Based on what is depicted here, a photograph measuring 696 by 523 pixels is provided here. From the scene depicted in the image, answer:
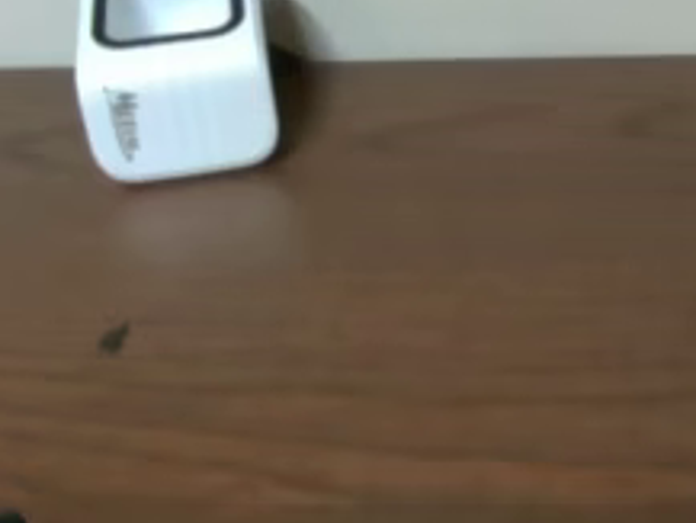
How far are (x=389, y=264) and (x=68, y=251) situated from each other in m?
0.143

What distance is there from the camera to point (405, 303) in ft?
1.350

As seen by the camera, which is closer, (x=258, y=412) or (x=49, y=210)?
(x=258, y=412)

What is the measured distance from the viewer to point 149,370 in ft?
1.315

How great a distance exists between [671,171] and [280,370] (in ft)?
0.668

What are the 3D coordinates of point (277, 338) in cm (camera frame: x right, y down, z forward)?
(-2.4, 2.9, 40.5)

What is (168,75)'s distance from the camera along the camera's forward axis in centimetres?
48.9

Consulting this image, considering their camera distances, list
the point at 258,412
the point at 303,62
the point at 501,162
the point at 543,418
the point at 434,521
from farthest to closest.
the point at 303,62 → the point at 501,162 → the point at 258,412 → the point at 543,418 → the point at 434,521

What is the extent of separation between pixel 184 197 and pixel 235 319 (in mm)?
108

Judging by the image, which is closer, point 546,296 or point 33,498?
point 33,498

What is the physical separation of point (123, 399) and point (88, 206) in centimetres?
14.8

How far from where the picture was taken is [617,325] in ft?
1.240

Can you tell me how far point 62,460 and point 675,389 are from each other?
0.205 meters

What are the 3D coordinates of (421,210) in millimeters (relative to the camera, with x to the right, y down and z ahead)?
(35, -23, 468)

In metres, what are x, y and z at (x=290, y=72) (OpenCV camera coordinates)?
(-0.031, -0.110, 0.618)

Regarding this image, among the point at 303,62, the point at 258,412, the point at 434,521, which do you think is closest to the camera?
the point at 434,521

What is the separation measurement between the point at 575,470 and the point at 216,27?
287 millimetres

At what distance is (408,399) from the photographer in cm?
36.4

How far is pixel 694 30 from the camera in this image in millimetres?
554

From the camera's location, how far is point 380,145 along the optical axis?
1.722 feet

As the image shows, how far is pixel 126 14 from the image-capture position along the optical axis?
522 millimetres

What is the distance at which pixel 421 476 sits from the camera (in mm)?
332

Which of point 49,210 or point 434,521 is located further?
point 49,210
